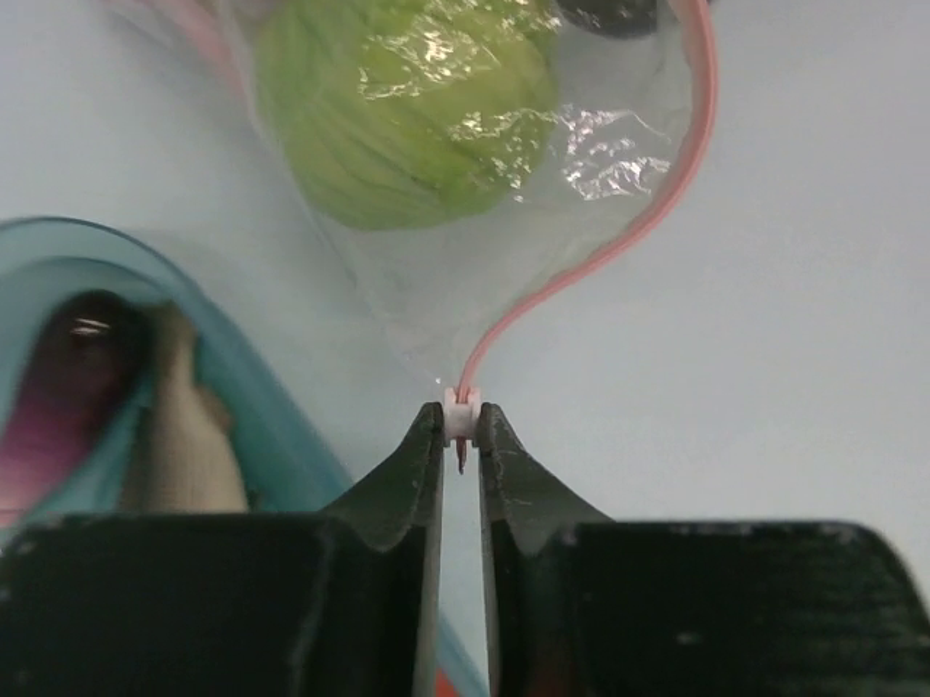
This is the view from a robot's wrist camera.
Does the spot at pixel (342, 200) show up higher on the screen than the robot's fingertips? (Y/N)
Y
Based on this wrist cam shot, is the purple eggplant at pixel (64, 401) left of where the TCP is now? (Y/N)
Y
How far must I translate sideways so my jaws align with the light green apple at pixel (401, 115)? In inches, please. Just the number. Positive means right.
-0.7
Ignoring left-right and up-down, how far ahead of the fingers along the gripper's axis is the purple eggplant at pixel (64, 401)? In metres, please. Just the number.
0.053
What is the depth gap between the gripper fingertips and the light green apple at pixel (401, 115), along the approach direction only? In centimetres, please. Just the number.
9.3
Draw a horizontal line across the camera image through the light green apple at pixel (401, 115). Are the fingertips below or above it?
below
